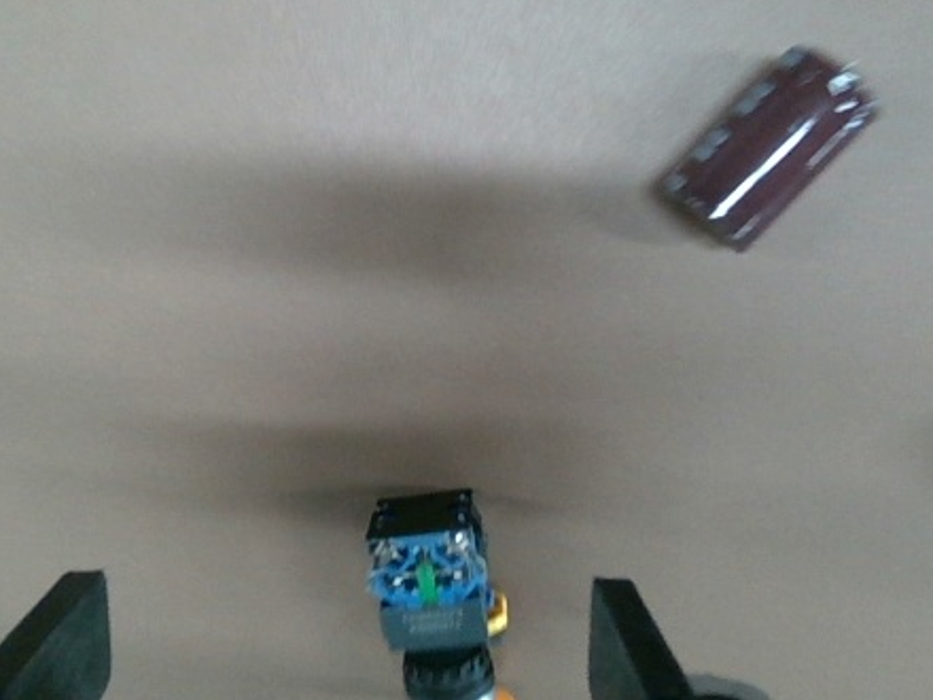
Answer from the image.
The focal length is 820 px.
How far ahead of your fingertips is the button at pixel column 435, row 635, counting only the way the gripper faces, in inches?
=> Something like 3.1 inches.
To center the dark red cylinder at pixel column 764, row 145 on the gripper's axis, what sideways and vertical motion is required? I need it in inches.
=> Go 4.1 inches right and 3.7 inches up.
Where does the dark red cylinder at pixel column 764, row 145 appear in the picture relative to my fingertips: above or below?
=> In the picture, the dark red cylinder at pixel column 764, row 145 is above the fingertips.
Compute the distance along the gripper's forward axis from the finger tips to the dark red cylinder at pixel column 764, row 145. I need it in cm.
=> 6.2 centimeters from the fingertips.
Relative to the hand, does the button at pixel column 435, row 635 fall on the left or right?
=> Hmm, right.
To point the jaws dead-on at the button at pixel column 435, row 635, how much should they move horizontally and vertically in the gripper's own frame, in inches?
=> You'd move 0.8 inches right and 2.1 inches down.
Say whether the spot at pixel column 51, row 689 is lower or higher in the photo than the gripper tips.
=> In the photo, the spot at pixel column 51, row 689 appears lower than the gripper tips.
